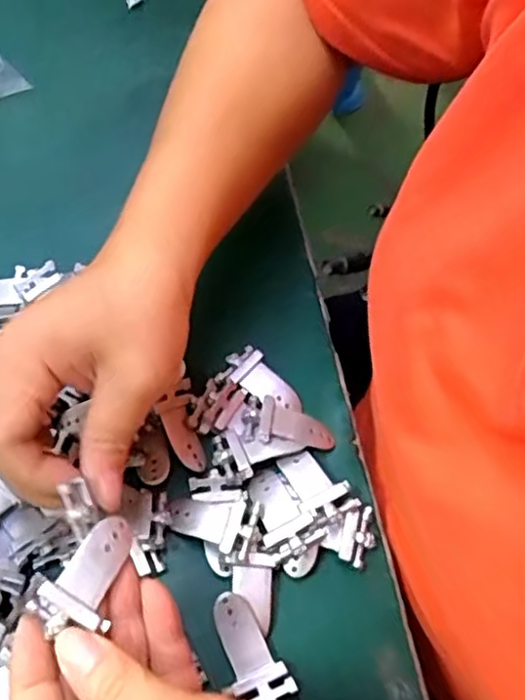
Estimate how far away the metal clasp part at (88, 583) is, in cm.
24.1
